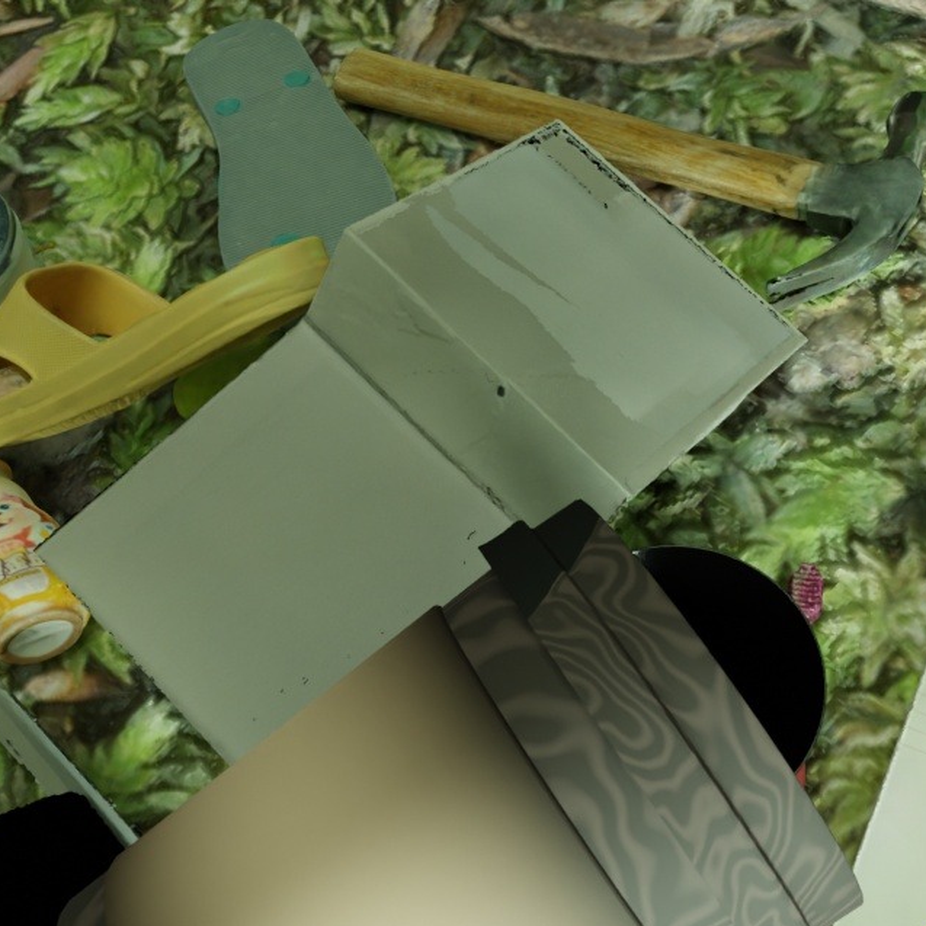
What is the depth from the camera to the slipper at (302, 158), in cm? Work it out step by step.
Edge pixels: (279, 23), (326, 250)
Actual size across the line of sight ≈ 13.2 cm
Size in the image = √((326 − 279)² + (250 − 23)²) = 232 px
Focal length ≈ 1330 px
Distance = focal length × actual size / size in the image = 1330 × 13.2 / 232 = 75.7 cm
